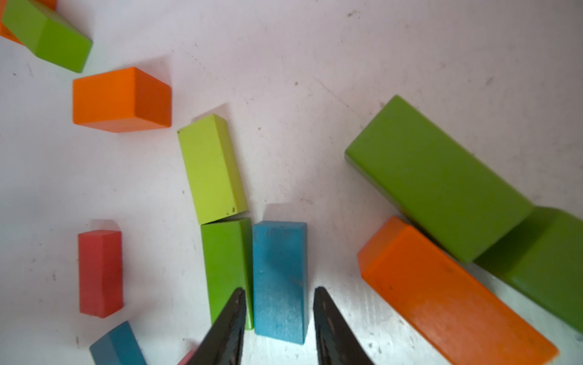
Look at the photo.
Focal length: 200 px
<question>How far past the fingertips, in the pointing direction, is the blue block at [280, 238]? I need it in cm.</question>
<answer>~2.7 cm</answer>
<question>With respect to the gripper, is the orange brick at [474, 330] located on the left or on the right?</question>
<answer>Right</answer>
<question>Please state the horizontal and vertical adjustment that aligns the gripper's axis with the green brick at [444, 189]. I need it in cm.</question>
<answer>Right 6.2 cm / up 5.1 cm</answer>
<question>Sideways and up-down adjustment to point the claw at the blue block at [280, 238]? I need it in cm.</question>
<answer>Left 0.2 cm / up 1.0 cm</answer>
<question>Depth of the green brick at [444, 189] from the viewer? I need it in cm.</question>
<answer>~7.8 cm</answer>
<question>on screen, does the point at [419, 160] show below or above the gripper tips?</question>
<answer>Above</answer>
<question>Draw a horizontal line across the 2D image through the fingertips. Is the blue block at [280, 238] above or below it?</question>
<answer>Above</answer>
